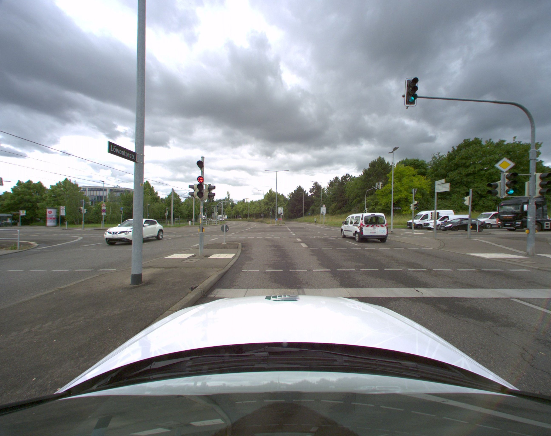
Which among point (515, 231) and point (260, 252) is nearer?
point (260, 252)

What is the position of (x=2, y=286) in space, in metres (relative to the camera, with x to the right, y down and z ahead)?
(-6.35, 1.57, 4.72)

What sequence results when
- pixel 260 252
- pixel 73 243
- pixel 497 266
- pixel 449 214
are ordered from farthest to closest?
pixel 449 214 > pixel 73 243 > pixel 260 252 > pixel 497 266

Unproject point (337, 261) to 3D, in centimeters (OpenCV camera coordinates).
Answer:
(198, 151, 701)

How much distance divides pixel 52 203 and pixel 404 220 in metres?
80.1

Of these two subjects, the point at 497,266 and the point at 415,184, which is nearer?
the point at 497,266

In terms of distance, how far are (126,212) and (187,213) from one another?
22.0 meters

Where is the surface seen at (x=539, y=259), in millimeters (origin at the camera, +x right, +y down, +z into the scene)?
(8997, 1455, 7122)

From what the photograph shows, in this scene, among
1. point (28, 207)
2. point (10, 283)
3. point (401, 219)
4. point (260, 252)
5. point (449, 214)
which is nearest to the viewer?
point (10, 283)

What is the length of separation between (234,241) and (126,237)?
6568 millimetres

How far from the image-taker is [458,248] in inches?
383

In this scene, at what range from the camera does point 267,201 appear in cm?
6151

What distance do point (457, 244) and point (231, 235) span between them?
15490 mm

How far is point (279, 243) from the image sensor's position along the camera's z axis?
1209cm

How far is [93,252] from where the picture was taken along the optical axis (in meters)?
9.58

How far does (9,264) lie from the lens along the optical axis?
7126 mm

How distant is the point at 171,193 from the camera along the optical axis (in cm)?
6949

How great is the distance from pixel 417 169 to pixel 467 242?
54.4m

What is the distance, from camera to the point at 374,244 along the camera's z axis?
1133 centimetres

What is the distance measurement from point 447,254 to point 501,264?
1.70m

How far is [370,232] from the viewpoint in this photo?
11.8 m

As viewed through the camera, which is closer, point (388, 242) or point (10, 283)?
point (10, 283)

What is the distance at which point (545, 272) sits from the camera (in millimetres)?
5535
